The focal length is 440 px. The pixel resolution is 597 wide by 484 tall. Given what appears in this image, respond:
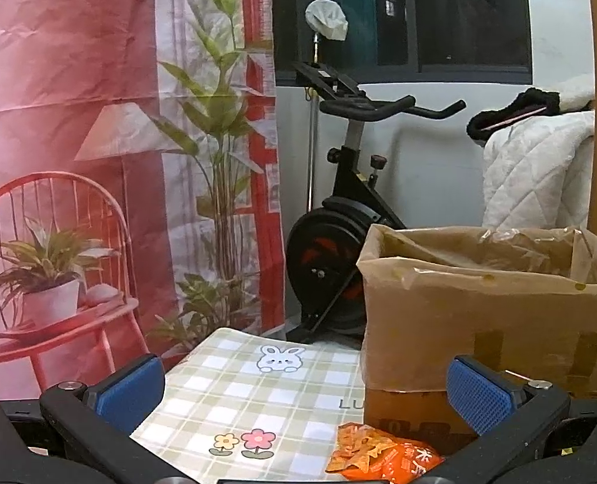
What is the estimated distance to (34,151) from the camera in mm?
773

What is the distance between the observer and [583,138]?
2.710ft

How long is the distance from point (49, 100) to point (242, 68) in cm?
54.2

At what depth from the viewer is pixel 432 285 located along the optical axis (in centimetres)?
38.7

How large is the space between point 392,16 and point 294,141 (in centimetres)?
68.4

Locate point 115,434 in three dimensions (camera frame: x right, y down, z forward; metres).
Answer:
(-0.035, 0.036, 0.073)

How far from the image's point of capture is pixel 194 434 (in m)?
0.503

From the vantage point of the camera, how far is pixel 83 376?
93.2 centimetres

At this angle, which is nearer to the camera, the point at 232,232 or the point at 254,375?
the point at 254,375

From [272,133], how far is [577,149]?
831mm

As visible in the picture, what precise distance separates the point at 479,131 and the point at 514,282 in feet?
2.947

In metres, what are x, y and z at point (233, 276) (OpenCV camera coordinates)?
(-0.185, 0.098, 1.245)

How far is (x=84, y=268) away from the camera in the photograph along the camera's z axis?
0.909m

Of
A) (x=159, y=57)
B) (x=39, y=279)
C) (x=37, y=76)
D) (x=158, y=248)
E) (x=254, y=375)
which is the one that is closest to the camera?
(x=254, y=375)

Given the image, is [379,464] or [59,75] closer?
[379,464]

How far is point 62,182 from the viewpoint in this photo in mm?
834

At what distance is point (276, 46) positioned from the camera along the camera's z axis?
5.926 ft

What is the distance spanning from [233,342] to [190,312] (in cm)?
45.5

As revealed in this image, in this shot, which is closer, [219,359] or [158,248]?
[219,359]

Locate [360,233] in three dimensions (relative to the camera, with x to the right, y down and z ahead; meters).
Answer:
(0.202, -0.028, 1.433)

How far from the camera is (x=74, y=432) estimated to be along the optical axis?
0.072m

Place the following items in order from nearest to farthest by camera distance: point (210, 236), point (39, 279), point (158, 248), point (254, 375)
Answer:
1. point (254, 375)
2. point (39, 279)
3. point (158, 248)
4. point (210, 236)

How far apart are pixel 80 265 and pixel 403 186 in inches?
46.44
